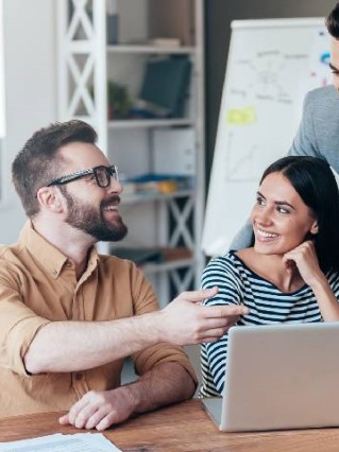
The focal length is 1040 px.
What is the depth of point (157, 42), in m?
5.531
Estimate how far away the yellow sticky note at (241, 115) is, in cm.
483.6
